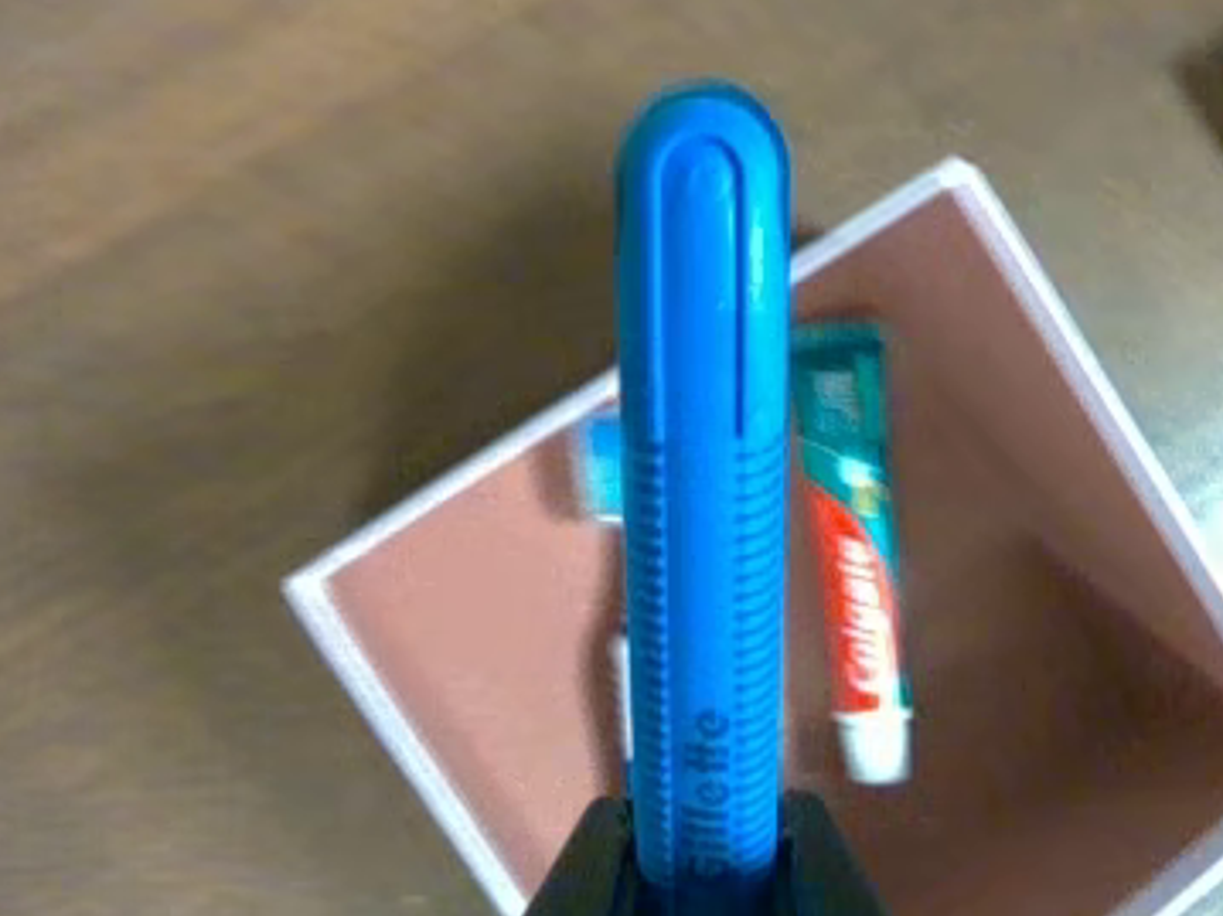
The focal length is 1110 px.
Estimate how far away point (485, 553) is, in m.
0.342
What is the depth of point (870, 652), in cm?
34.3
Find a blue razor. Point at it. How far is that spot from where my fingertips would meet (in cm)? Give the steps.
Where the fingertips would meet: pixel (705, 853), depth ≈ 9.5 cm
Blue razor: pixel (703, 165), depth ≈ 6.4 cm
Ahead = object depth - fingertip depth = 6.4 - 9.5 = -3.1 cm
Right of the fingertips ≈ 0.0 cm
Down from the fingertips ≈ -5.1 cm
Total distance = √(ahead² + right² + down²) = √((-3.1)² + 0.0² + (-5.1)²) = 6.0 cm
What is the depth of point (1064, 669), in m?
0.377
